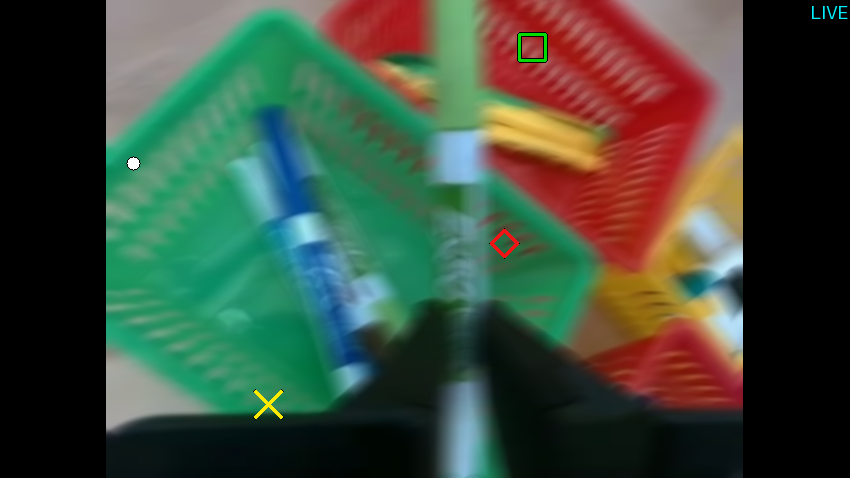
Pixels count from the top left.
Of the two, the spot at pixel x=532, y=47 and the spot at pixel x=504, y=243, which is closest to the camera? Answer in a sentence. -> The spot at pixel x=504, y=243 is closer to the camera.
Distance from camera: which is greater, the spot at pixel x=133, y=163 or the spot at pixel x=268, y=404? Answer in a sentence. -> It's the spot at pixel x=268, y=404.
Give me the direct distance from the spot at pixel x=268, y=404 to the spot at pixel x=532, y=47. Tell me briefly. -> Just about 20.9 cm.
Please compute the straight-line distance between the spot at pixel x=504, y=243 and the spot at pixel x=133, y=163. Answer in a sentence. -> It's about 13.1 cm.
